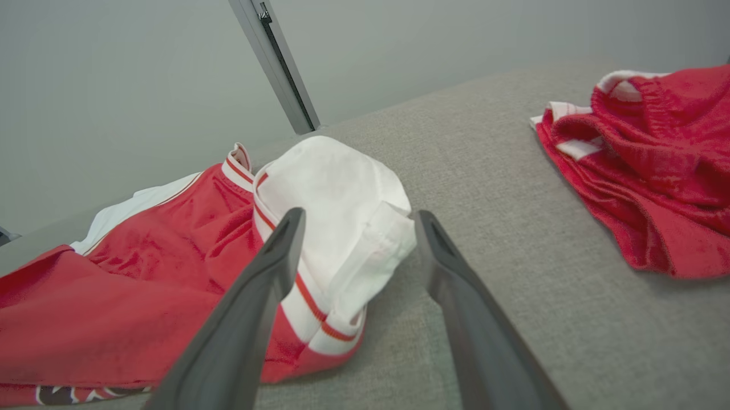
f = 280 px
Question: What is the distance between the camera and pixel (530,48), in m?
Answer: 0.561

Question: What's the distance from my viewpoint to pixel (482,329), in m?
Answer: 0.062

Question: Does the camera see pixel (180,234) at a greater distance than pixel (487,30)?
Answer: No.

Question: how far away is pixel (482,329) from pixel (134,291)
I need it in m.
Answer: 0.186

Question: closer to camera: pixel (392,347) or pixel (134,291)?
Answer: pixel (392,347)

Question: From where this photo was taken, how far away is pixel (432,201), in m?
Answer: 0.192

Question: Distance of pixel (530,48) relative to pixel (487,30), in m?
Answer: 0.103

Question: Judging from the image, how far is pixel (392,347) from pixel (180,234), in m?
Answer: 0.207

